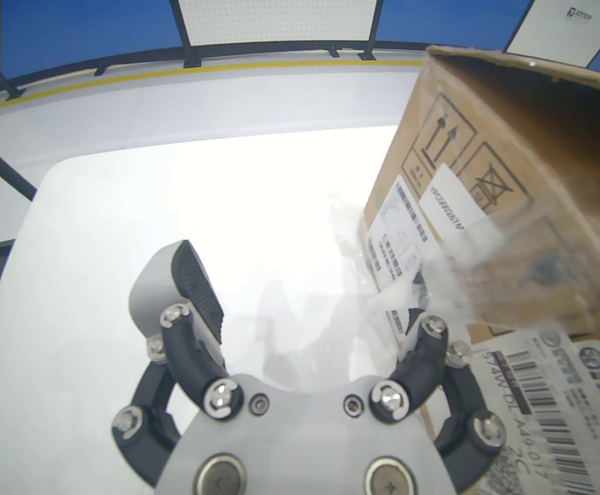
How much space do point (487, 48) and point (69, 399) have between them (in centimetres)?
328.0

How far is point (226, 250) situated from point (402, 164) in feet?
0.585

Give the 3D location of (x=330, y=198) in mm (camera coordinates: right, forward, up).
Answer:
(30, 271, 59)

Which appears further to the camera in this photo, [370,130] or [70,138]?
[70,138]

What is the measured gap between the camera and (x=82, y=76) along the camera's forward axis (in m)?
1.568

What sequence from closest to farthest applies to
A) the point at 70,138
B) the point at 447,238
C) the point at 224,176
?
the point at 447,238, the point at 224,176, the point at 70,138

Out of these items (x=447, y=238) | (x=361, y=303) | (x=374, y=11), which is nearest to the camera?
(x=447, y=238)

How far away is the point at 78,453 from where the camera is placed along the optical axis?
0.144m

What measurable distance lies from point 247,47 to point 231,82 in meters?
0.407

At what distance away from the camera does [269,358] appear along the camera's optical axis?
0.185 m

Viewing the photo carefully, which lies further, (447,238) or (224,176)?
(224,176)

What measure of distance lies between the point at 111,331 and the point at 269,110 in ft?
5.282

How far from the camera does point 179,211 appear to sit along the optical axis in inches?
9.91

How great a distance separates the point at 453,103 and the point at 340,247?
15.6cm

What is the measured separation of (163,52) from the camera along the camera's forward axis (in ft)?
5.253

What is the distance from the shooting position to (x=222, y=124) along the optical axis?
1374 millimetres

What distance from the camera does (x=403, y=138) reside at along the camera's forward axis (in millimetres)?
148

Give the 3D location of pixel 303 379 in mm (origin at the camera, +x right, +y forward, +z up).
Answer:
(-2, 178, -107)

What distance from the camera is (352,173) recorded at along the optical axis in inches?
11.54

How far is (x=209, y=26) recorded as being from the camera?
61.01 inches

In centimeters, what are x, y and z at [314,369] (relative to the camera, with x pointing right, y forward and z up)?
(0.7, 18.2, -10.1)

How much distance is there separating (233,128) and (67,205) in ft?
4.340
